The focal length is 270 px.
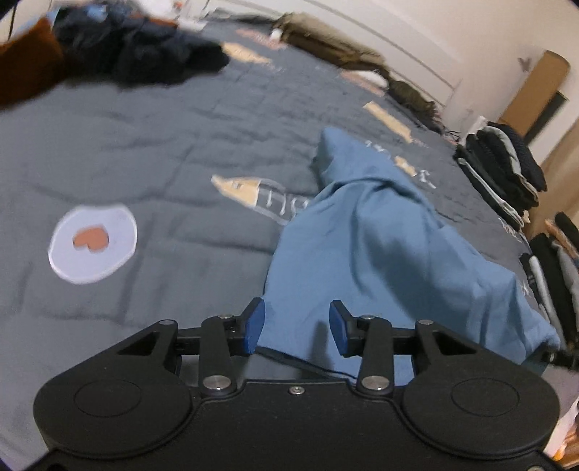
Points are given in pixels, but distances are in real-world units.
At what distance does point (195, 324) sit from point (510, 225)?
1.075 m

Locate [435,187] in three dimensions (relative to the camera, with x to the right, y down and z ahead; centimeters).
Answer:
(30.6, -11.6, 54.1)

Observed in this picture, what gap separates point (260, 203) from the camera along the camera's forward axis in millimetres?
246

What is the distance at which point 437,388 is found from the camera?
52 millimetres

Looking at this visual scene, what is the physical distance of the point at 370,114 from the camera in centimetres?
73.4

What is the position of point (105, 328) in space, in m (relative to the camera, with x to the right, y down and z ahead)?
(-0.109, 0.050, 0.119)

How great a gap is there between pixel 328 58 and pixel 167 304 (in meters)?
1.389

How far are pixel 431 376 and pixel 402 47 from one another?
1.901 metres

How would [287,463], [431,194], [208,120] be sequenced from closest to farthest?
[287,463] < [208,120] < [431,194]

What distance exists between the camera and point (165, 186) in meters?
0.208

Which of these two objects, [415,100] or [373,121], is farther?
[415,100]

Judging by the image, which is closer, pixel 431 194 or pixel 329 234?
pixel 329 234

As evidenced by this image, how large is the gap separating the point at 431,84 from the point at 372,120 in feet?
4.302

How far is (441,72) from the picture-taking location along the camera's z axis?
142.4 cm

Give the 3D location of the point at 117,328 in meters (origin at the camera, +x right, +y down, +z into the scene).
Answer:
(-0.102, 0.050, 0.122)

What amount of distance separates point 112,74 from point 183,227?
1.027ft

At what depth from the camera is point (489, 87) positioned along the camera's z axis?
4.806ft

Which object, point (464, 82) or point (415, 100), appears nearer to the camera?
point (415, 100)

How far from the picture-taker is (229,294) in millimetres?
174

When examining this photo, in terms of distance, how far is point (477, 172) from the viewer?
0.849 meters

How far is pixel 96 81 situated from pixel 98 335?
374mm

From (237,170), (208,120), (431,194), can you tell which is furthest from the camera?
(431,194)

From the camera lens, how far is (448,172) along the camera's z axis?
73.2cm
